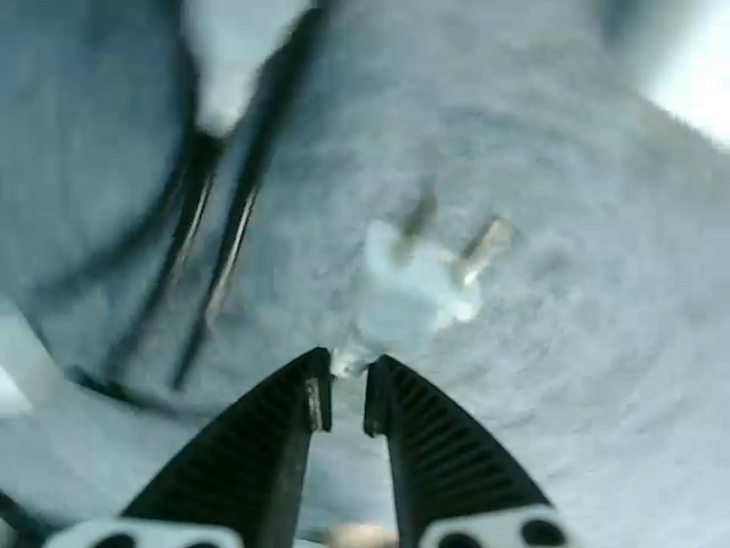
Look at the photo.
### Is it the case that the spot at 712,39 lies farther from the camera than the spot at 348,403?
no

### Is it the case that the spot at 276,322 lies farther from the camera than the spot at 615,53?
yes

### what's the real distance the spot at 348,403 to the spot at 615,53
~14.5 centimeters

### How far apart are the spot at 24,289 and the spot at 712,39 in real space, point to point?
20.3 centimeters

